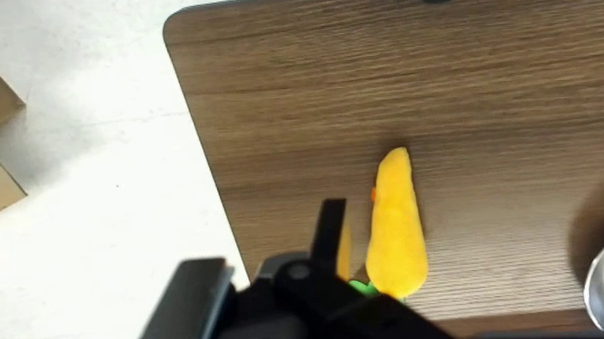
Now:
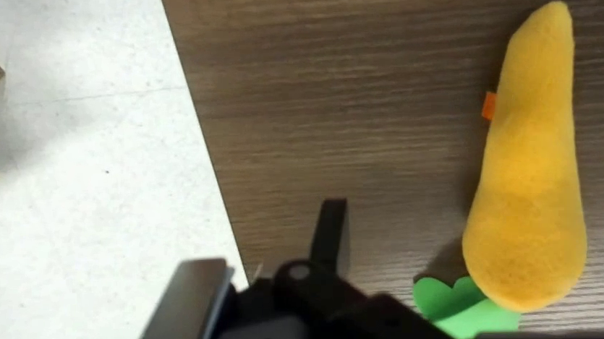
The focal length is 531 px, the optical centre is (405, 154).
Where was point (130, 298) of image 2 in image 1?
[139, 292]
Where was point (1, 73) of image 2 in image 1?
[23, 105]
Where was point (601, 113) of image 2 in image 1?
[432, 194]
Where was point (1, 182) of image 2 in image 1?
[27, 198]
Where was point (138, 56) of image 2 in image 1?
[141, 89]
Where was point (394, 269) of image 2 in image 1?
hidden
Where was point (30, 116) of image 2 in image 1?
[48, 140]
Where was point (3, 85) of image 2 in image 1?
[25, 115]
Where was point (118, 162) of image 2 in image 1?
[126, 177]
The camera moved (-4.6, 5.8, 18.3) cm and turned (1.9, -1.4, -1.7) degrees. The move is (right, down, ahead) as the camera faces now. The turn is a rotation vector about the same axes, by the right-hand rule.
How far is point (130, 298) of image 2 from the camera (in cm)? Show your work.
In image 1: (139, 292)
Lens distortion: small
Without the rotation = (139, 292) rotated by (-1.9, 1.4, 1.7) degrees = (149, 301)
Parallax in x = 149 − 130 = 19 px
Pixels from centre = 149 − 405 = -256 px
Depth = (focal length × move right − pixels from centre × move ahead) / parallax = (531 × (-4.6) − (-256) × 18.3) / 19 = (-2442.6 − (-4684.8)) / 19 = 2242.2 / 19 = 118.0 cm
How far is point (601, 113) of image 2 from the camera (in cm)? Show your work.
In image 1: (432, 194)
Lens distortion: small
Without the rotation = (432, 194) rotated by (-1.9, 1.4, 1.7) degrees = (444, 213)
Parallax in x = 444 − 601 = -157 px
Pixels from centre = 444 − 405 = 39 px
Depth = (focal length × move right − pixels from centre × move ahead) / parallax = (531 × (-4.6) − 39 × 18.3) / (-157) = (-2442.6 − 713.7) / (-157) = -3156.3 / (-157) = 20.1 cm
